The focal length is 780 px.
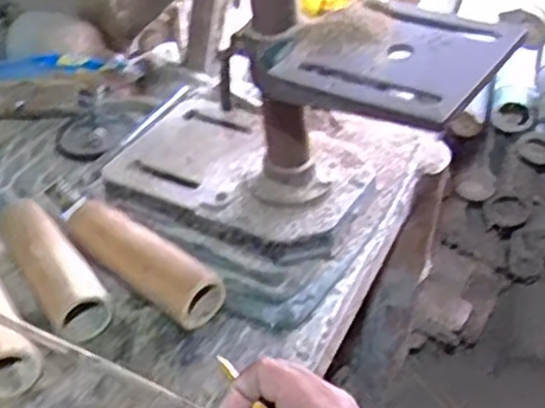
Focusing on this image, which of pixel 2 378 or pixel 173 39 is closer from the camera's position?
pixel 2 378

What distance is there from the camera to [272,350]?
71.2cm

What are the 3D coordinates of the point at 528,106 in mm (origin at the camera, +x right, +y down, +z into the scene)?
(367, -140, 1105)

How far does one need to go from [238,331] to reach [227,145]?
23.1 centimetres

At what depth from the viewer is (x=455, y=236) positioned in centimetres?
123.5

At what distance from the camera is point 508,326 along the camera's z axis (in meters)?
1.33

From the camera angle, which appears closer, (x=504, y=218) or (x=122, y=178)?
(x=122, y=178)

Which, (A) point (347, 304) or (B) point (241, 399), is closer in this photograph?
(B) point (241, 399)

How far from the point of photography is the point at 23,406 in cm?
67.9

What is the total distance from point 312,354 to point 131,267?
190mm

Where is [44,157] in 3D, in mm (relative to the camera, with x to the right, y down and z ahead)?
(-278, -57, 956)

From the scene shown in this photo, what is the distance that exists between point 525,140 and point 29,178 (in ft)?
2.28

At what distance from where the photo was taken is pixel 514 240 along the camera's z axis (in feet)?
4.08

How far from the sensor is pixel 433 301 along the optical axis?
3.814 feet

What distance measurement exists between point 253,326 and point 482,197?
57.7cm

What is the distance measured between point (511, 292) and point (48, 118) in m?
0.81

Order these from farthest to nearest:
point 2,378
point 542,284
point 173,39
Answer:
point 542,284 → point 173,39 → point 2,378

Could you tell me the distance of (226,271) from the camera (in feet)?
2.59

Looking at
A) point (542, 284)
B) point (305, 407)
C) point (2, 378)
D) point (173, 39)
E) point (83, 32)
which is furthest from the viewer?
point (542, 284)

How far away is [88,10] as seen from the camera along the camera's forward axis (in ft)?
3.51

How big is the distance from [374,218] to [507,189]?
0.48 metres

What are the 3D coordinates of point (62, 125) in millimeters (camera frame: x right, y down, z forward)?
(-276, -104, 1028)

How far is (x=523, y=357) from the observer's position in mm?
1328
